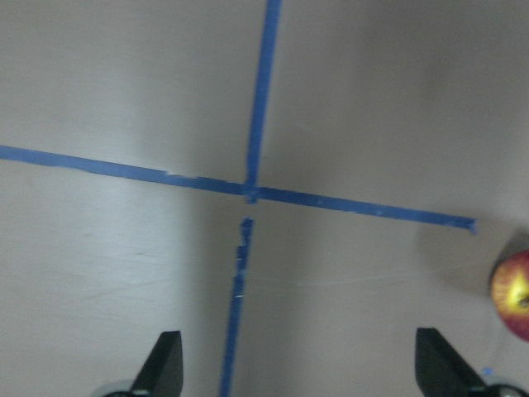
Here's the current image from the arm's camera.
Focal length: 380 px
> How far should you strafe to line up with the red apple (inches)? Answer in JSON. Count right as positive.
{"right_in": 7.4}
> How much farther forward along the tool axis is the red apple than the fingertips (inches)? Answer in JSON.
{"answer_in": 6.0}
